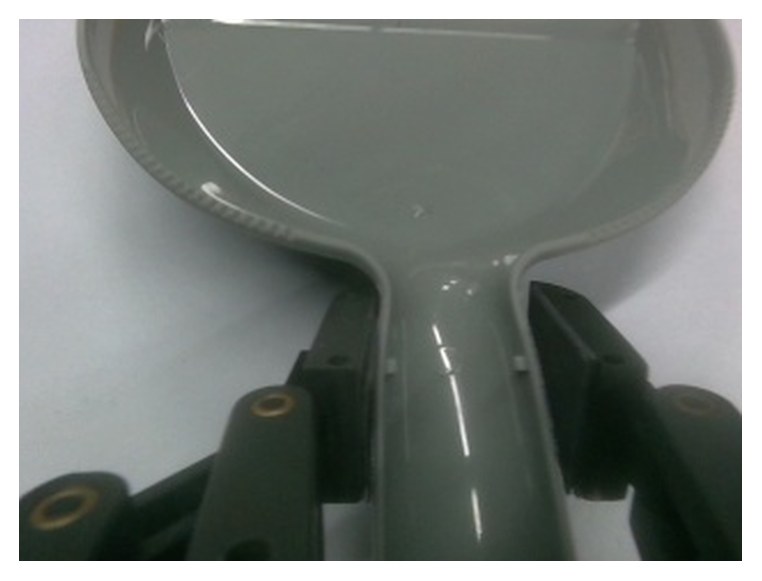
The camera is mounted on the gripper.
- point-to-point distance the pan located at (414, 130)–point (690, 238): 8.7 centimeters
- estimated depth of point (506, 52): 17.0 centimeters
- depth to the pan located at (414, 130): 15.0 centimeters
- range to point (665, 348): 12.6 centimeters
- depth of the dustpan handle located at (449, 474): 7.5 centimeters
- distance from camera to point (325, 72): 16.1 centimeters
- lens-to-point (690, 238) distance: 14.1 centimeters
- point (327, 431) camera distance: 7.3 centimeters
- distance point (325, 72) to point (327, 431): 12.7 centimeters
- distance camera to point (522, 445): 7.5 centimeters
